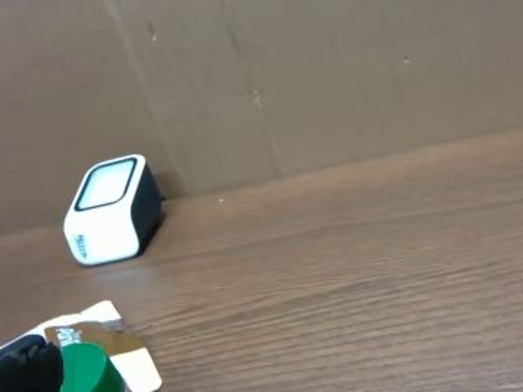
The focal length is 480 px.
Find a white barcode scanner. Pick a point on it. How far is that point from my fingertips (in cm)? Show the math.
Where the fingertips would meet: at (304, 361), depth ~ 9.5 cm
White barcode scanner: at (112, 219), depth ~ 54.7 cm
Forward = object depth - fingertip depth = 54.7 - 9.5 = 45.2 cm
Right of the fingertips ~ -22.2 cm
Down from the fingertips ~ 0.3 cm
Distance = sqrt(forward**2 + right**2 + down**2) = sqrt(45.2**2 + (-22.2)**2 + 0.3**2) = 50.4 cm
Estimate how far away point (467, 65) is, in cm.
56.2
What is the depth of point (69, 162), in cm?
71.0
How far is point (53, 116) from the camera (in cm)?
67.7
